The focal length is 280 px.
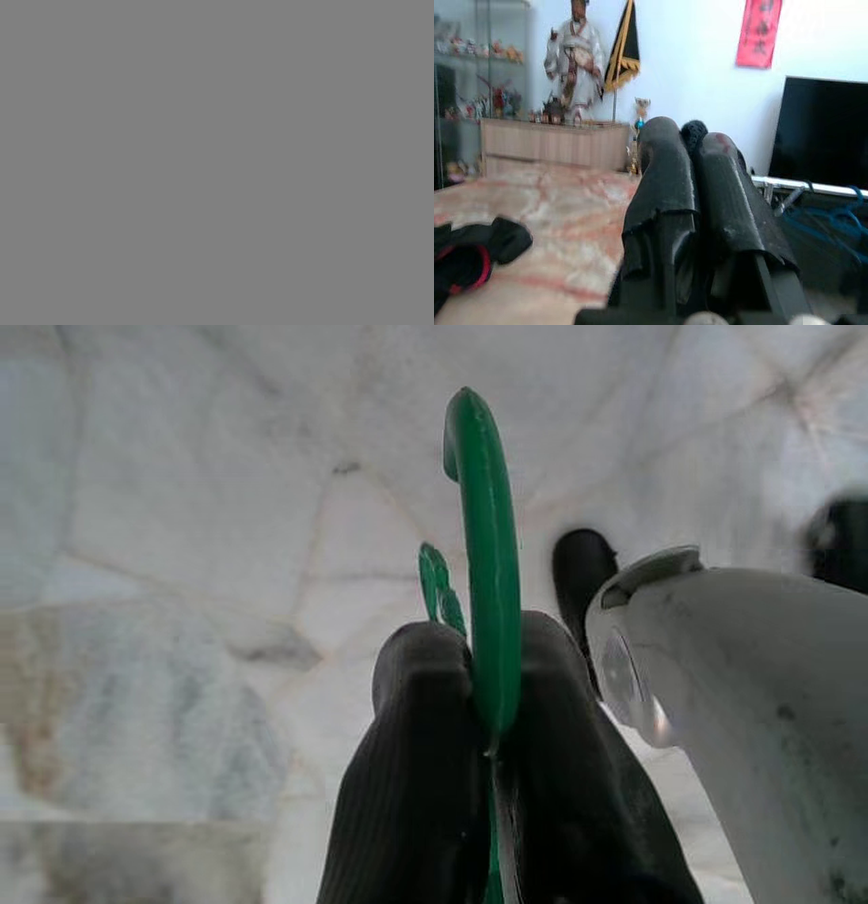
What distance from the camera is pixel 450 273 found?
1.104 ft

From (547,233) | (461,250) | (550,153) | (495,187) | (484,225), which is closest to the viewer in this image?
(461,250)

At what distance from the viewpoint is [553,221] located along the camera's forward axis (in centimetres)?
59.1

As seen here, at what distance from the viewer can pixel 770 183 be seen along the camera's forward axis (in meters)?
0.79

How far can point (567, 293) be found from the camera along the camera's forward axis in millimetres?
375

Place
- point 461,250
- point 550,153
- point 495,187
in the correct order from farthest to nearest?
point 550,153
point 495,187
point 461,250

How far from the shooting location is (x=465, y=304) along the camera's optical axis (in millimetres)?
333

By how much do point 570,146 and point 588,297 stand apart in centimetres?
84.6

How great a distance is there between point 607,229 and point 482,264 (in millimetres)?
258

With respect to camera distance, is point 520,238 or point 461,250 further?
point 520,238

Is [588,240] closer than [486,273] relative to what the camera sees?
No

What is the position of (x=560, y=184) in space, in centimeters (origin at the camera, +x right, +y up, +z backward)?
(-29.1, -8.5, -86.4)

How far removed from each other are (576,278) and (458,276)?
0.494ft

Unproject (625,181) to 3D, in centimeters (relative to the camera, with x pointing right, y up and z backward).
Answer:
(-9.6, -8.3, -97.8)

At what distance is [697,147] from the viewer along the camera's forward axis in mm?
82

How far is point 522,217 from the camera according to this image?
0.59 metres

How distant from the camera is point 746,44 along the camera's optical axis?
64.34 inches

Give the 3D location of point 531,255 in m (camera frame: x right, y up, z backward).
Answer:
(-0.203, -0.163, -0.458)

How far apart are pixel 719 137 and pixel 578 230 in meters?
0.53

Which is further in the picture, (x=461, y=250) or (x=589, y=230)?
(x=589, y=230)

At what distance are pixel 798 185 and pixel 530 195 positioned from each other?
0.75 metres

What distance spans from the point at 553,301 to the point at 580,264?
0.09m

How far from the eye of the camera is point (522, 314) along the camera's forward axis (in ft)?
1.08
